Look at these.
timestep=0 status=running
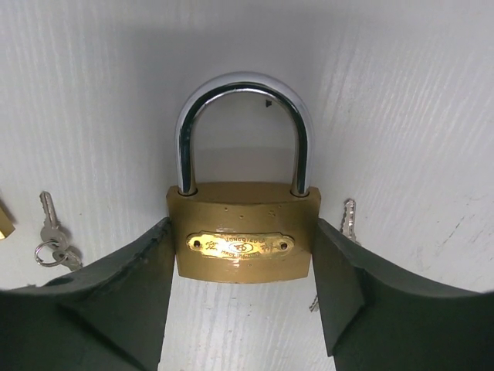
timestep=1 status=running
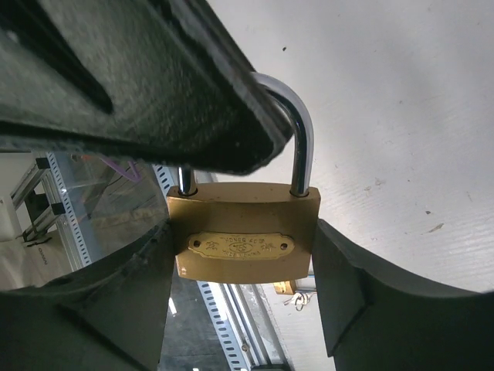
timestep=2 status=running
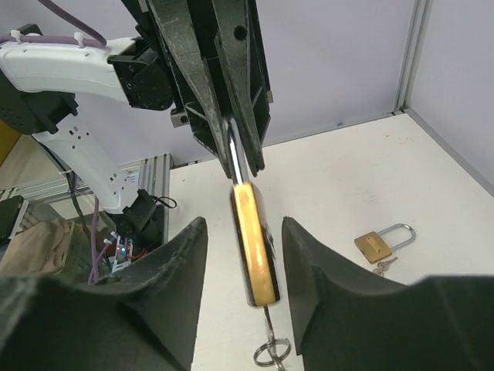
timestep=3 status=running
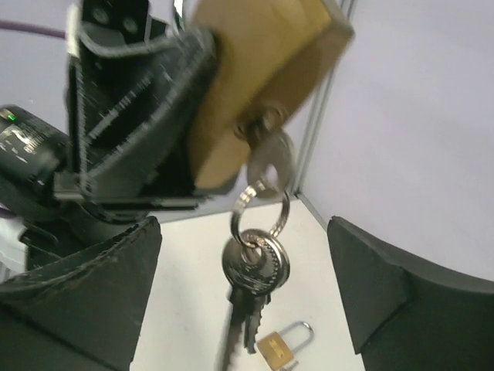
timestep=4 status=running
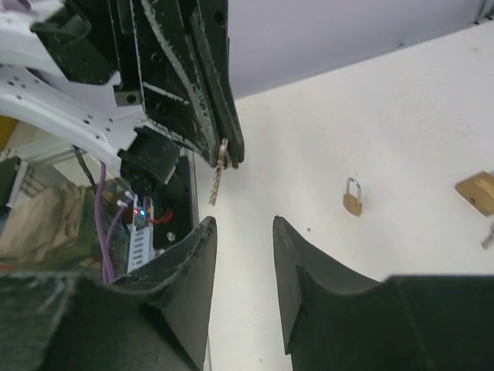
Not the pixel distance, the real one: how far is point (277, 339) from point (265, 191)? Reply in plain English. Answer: I'd say 230 millimetres.
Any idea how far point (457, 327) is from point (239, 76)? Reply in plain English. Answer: Approximately 754 millimetres.
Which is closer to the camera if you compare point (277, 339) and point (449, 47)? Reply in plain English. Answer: Closer: point (277, 339)
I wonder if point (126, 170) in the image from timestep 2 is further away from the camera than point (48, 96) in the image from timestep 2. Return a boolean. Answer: true
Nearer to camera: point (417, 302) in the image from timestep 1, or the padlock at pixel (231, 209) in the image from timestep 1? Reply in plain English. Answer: Point (417, 302) in the image from timestep 1 is closer.
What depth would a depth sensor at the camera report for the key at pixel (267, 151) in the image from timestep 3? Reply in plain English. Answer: It's 79 millimetres away.
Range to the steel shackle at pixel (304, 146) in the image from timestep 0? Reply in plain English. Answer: I'd say 120 millimetres.
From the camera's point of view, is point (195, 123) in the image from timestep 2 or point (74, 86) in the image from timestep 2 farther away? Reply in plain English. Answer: Point (74, 86) in the image from timestep 2 is more distant.
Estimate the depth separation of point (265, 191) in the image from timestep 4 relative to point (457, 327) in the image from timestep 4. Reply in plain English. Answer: That's about 481 millimetres.
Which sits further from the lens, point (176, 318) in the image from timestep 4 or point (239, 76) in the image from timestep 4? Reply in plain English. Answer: Point (239, 76) in the image from timestep 4 is further.
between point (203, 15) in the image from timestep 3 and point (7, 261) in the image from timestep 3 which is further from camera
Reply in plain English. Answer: That would be point (7, 261) in the image from timestep 3.
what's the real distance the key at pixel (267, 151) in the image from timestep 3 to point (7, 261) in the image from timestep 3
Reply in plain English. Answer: 263 millimetres or so.
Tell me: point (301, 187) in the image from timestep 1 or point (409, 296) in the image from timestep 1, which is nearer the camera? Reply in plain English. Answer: Point (409, 296) in the image from timestep 1.
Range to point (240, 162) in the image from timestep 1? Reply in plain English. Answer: Somewhere near 64 millimetres.
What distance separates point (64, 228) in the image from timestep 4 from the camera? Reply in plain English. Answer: Close to 817 millimetres.
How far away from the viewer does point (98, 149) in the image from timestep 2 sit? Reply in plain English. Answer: I'd estimate 524 millimetres.
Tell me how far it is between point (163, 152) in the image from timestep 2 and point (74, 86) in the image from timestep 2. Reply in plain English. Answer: Somewhere around 556 millimetres.
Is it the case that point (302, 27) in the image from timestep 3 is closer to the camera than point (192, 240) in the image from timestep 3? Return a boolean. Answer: true
